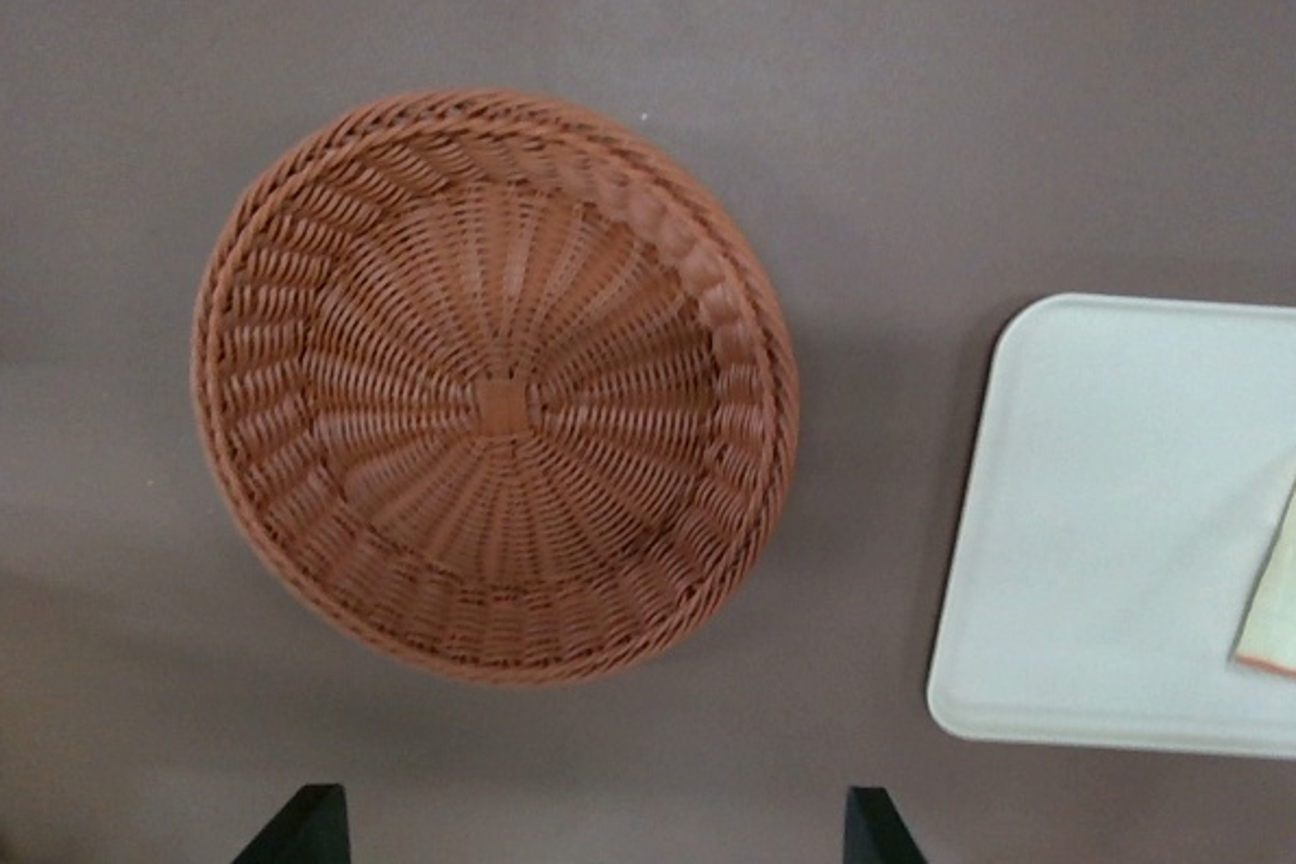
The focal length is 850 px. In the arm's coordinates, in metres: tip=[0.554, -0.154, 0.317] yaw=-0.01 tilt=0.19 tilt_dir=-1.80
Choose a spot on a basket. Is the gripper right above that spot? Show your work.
Basket: pixel (493, 386)
Where the gripper would land: (663, 427)
Error right in the picture ~ -0.089 m
Error up in the picture ~ 0.022 m
Picture right, in the arm's axes = (cos(yaw), sin(yaw)) = (cos(-0.01), sin(-0.01)) = (1.000, -0.010)
Picture up, in the arm's axes = (-sin(yaw), cos(yaw)) = (0.010, 1.000)
Move = error right * picture right + error up * picture up = -0.089 * (1.000, -0.010) + 0.022 * (0.010, 1.000) = (-0.089, 0.023) m
New position = tip + move = (0.554, -0.154) + (-0.089, 0.023) = (0.465, -0.131) m
Distance to move = sqrt((-0.089)**2 + 0.023**2) = 0.092 m
Lined up (within 0.02 m)? 0.092 >= 0.02, so no
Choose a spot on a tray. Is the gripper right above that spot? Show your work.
Tray: pixel (1116, 519)
Where the gripper would land: (663, 427)
Error right in the picture ~ 0.253 m
Error up in the picture ~ -0.056 m
Picture right, in the arm's axes = (cos(yaw), sin(yaw)) = (cos(-0.01), sin(-0.01)) = (1.000, -0.010)
Picture up, in the arm's axes = (-sin(yaw), cos(yaw)) = (0.010, 1.000)
Move = error right * picture right + error up * picture up = 0.253 * (1.000, -0.010) + (-0.056) * (0.010, 1.000) = (0.252, -0.059) m
New position = tip + move = (0.554, -0.154) + (0.252, -0.059) = (0.806, -0.213) m
Distance to move = sqrt(0.252**2 + (-0.059)**2) = 0.259 m
Lined up (within 0.02 m)? 0.259 >= 0.02, so no
